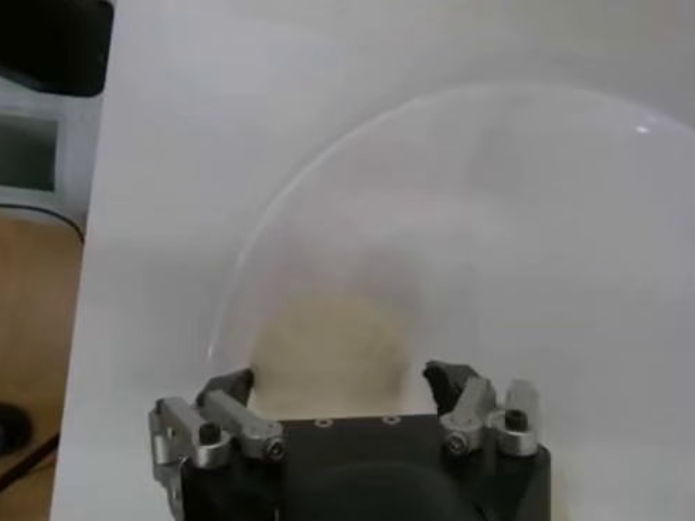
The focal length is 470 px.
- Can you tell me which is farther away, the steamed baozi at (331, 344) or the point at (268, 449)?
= steamed baozi at (331, 344)
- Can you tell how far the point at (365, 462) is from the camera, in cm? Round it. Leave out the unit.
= 14
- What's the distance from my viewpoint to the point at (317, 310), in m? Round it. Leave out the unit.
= 0.24
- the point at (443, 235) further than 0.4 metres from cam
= No
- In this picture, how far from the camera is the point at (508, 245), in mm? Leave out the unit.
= 258
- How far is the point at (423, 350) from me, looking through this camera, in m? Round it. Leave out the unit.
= 0.26
